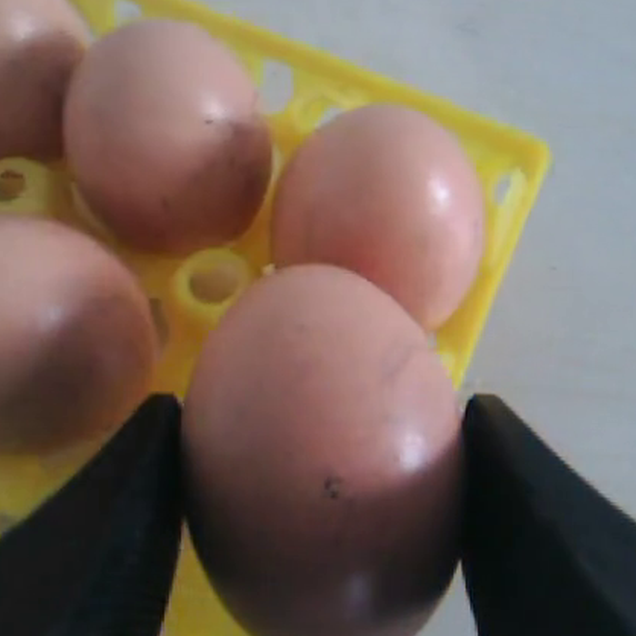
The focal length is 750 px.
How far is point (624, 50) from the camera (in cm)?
24.4
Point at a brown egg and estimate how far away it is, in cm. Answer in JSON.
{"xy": [323, 451], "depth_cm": 8.8}
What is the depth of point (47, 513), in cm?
8.2
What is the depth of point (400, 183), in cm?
13.1
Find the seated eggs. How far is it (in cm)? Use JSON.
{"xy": [163, 128], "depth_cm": 13.6}
